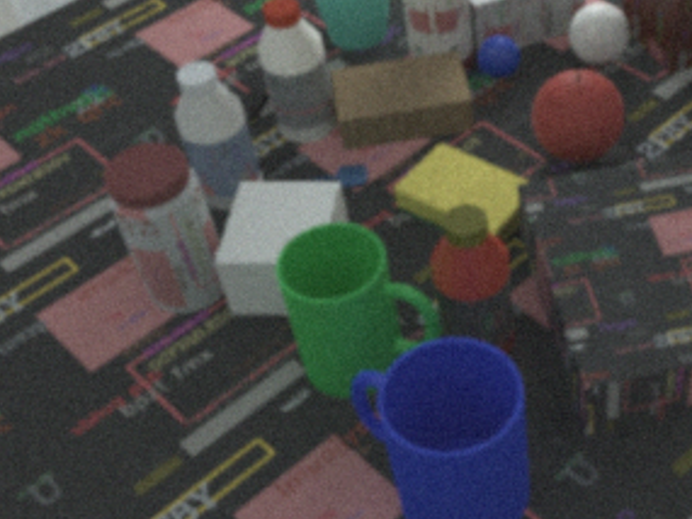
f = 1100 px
Operator: camera to the spot at [661, 54] distance pls
[cm] Answer in JSON.
Robot: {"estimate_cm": 102.3}
Operator: How far back is the bottle at [214, 134] relative to the mug at [346, 321], as seen by the camera? [cm] Answer in JSON.
Robot: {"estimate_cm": 16.3}
Operator: ok so the spot at [678, 204] and the spot at [312, 81], which one is further away from the camera in this shot
Answer in JSON.
Robot: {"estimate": "spot at [312, 81]"}
Operator: distance the spot at [678, 204] and the mug at [346, 321]
[cm] Answer in JSON.
Robot: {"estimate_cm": 27.6}
Operator: Say the depth of the spot at [474, 15]. [cm] Answer in JSON.
Robot: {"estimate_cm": 104.2}
Operator: Guess how far the spot at [581, 134] is from the lens. [cm] Answer in JSON.
Robot: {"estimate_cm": 90.8}
